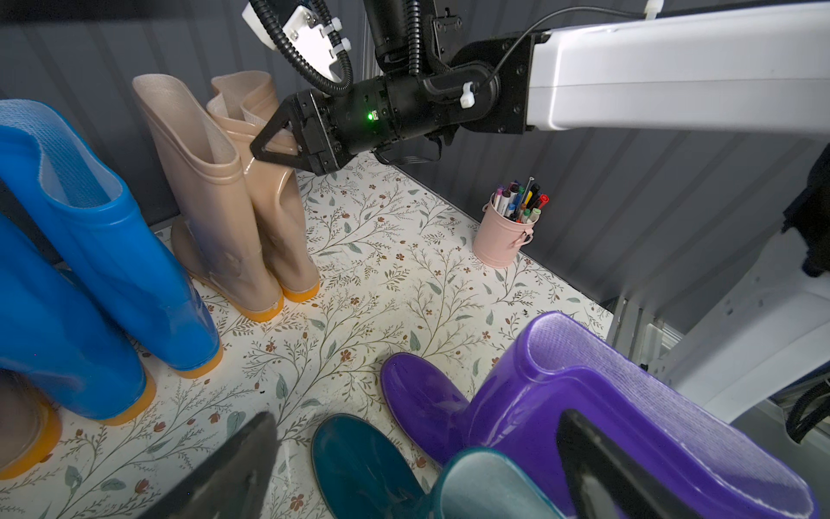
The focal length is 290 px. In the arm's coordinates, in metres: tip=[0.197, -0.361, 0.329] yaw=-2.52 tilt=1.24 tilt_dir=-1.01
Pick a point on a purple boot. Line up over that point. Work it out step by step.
Purple boot: at (534, 386)
Spot straight below the gripper: (363, 518)
Offset right in the image ≈ 0.087 m
Offset up in the image ≈ 0.042 m
Image right, in the arm's axes = (cos(yaw), sin(yaw)) = (cos(-2.52), sin(-2.52)) = (-0.813, -0.582)
Image up, in the arm's axes = (-sin(yaw), cos(yaw)) = (0.582, -0.813)
Move = offset right * image right + offset up * image up = 0.087 * (-0.813, -0.582) + 0.042 * (0.582, -0.813) = (-0.046, -0.085) m
New position = tip + move = (0.197, -0.361) + (-0.046, -0.085) = (0.151, -0.446) m
Length of the move = sqrt((-0.046)^2 + (-0.085)^2) = 0.097 m
Lined up before moving (within 0.02 m)? 0.097 >= 0.02, so no
